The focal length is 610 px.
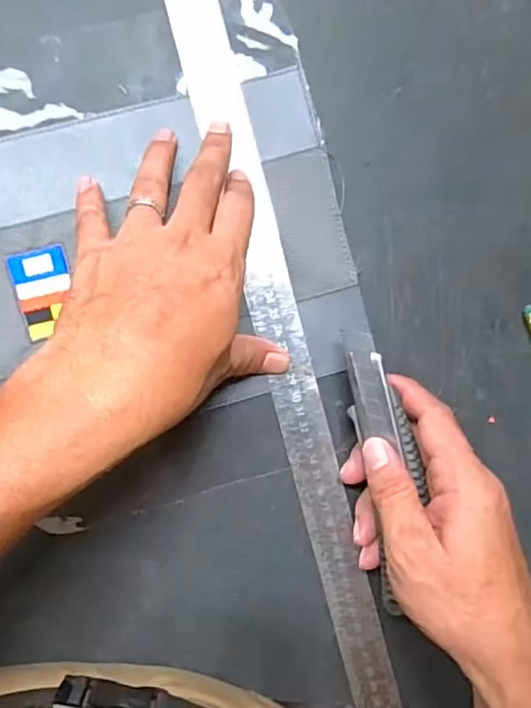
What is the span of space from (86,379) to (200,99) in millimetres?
195

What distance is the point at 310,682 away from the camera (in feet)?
1.175

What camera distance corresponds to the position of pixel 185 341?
0.266m

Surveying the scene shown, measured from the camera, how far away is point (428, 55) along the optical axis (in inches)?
14.95

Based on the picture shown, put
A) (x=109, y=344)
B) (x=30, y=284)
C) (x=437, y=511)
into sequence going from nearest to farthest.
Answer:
1. (x=109, y=344)
2. (x=437, y=511)
3. (x=30, y=284)

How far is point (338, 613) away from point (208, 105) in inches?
12.20

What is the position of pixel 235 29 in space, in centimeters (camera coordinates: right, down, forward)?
(-1.8, -18.2, 36.0)

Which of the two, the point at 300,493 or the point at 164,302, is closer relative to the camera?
the point at 164,302

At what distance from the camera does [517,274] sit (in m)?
0.383

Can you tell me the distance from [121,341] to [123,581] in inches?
6.73

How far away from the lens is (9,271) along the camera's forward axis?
0.338m

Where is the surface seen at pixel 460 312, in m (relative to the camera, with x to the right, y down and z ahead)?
(0.118, -0.024, 0.376)

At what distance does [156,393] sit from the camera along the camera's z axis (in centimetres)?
25.2

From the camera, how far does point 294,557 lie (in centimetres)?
35.8

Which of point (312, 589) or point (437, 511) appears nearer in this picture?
point (437, 511)

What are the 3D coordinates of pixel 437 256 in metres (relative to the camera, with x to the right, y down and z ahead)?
(0.103, -0.057, 0.374)

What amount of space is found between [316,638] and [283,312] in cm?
20.0

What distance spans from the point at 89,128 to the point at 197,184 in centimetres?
8.4

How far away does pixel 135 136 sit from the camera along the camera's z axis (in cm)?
35.4

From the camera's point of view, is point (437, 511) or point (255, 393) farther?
point (255, 393)

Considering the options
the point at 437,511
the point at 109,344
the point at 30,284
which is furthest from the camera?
the point at 30,284

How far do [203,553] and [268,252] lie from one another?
0.183 m

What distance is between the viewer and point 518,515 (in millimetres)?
385
